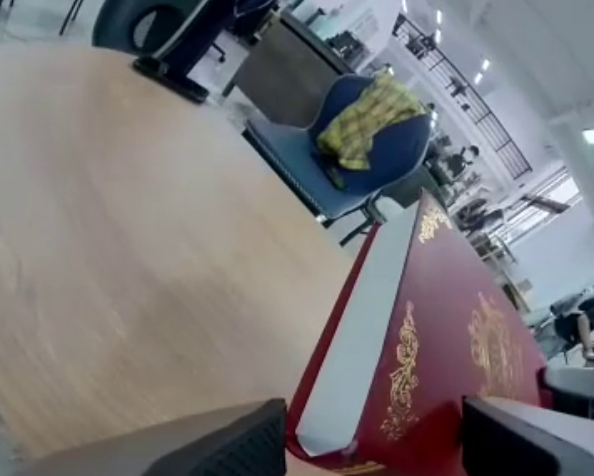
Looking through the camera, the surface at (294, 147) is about 80 cm away.
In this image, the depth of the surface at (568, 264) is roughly 228 cm.
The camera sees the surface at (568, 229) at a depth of 262 cm.
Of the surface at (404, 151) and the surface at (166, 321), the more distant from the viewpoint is the surface at (404, 151).
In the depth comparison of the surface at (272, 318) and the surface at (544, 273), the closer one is the surface at (272, 318).
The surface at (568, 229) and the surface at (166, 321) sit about 505 cm from each other.
